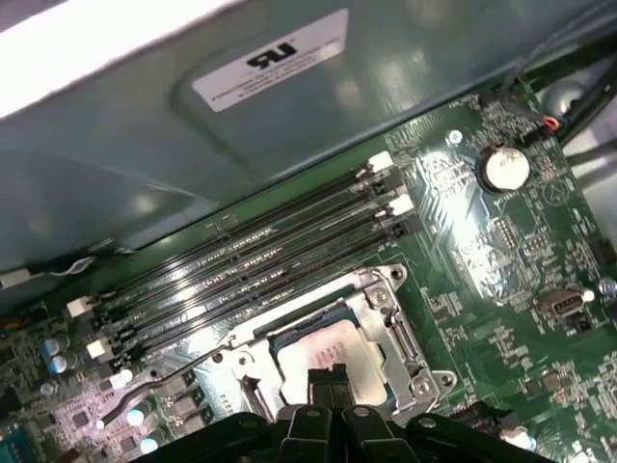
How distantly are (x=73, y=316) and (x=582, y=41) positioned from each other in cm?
27.8

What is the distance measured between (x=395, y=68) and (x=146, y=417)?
18.1cm

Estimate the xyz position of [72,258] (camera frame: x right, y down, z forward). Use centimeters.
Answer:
(-9.8, 1.0, 15.9)

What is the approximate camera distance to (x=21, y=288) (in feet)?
0.51

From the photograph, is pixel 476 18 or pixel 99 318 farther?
pixel 99 318

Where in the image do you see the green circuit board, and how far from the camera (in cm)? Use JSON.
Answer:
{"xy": [482, 261], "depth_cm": 18.0}

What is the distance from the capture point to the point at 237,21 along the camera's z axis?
5.5 cm

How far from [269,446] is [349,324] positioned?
83mm

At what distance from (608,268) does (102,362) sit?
0.24 meters

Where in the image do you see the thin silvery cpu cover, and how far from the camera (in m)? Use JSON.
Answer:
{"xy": [388, 340], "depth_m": 0.174}

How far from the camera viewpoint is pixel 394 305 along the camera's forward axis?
0.18m

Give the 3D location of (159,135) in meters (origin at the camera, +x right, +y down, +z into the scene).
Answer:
(-0.031, -0.021, 0.080)

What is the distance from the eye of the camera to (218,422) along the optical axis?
0.10m

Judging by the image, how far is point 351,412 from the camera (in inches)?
4.46

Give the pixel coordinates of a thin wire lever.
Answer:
(179, 372)

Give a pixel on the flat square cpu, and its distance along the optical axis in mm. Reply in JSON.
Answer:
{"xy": [318, 350], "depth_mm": 174}

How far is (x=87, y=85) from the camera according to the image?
5.4 cm

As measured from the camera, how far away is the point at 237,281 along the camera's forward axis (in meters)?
0.18

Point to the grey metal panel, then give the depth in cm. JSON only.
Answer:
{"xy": [117, 164], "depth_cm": 8.5}

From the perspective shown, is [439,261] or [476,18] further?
[439,261]

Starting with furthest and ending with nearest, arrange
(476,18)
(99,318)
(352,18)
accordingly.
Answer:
(99,318) > (476,18) > (352,18)

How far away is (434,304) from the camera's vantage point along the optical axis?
0.18 m
